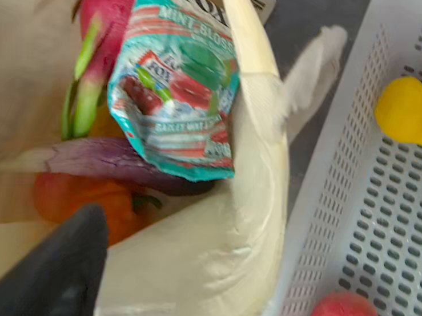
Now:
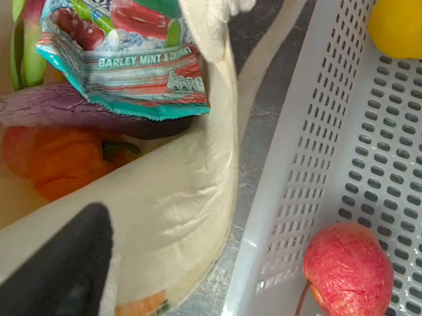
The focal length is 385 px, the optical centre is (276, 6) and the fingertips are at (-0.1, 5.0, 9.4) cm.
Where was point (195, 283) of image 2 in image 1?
out of view
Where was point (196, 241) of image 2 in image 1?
[236, 295]
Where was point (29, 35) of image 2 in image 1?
[83, 91]
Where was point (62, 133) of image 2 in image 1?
[100, 183]
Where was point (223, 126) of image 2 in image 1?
[252, 192]
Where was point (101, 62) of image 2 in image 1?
[157, 127]
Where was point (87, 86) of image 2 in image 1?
[144, 147]
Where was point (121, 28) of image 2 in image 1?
[176, 99]
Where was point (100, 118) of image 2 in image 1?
[138, 173]
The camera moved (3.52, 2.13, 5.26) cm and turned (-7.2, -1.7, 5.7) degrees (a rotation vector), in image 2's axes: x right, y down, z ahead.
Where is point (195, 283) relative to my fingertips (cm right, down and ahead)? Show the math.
In image 1: out of view, so can't triangulate
Depth by eye ≈ 15.6 cm
Right of the camera ≈ -3.3 cm
Down from the camera ≈ 10.6 cm
Offset = (right, down, depth) - fingertips = (-3.3, 10.6, 15.6) - (-0.1, 5.0, 9.4) = (-3.2, 5.6, 6.2) cm
Between the fingers? no
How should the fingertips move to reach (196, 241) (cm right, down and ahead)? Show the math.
In image 1: (236, 295)
Lens distortion: small
Without the rotation = (236, 295) rotated by (7.2, 1.7, -5.7) degrees = (274, 227)
Disparity in x = 274 - 196 = 78 px
Pixels from centre = 274 - 276 = -2 px
Depth = (focal length · move right - pixels from centre · move ahead) / disparity = (385 · 3.52 - (-2) · 5.26) / 78 = (1355.2 - (-10.52)) / 78 = 1365.72 / 78 = 17.5 cm
Right of the camera ≈ -3.7 cm
Down from the camera ≈ 10.0 cm
Offset = (right, down, depth) - fingertips = (-3.7, 10.0, 17.5) - (-0.1, 5.0, 9.4) = (-3.6, 5.0, 8.1) cm
Between the fingers? no
